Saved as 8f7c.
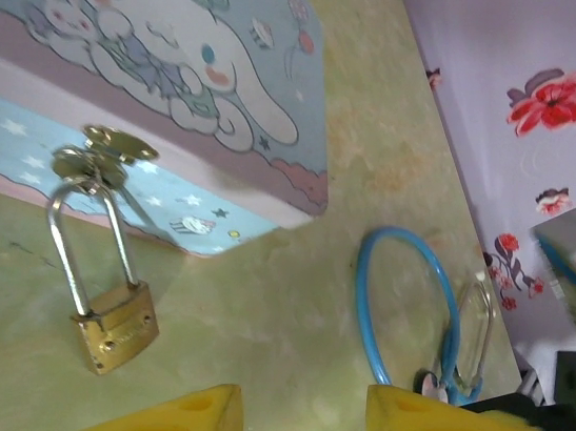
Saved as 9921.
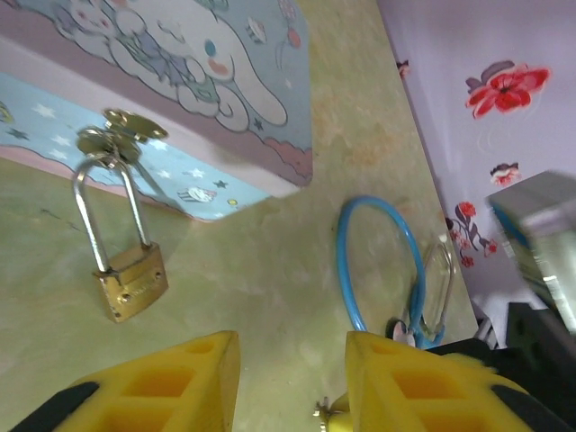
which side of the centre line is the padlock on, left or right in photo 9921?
left
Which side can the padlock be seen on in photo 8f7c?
left
